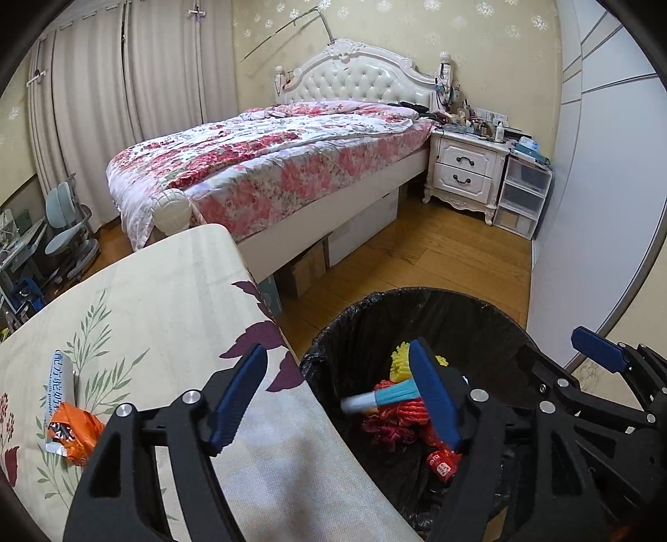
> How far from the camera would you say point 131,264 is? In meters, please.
0.258
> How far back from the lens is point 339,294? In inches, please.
43.5
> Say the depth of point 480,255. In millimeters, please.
1274
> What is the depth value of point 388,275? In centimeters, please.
118.2
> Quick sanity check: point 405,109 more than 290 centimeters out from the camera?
No.
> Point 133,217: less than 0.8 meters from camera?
Yes.
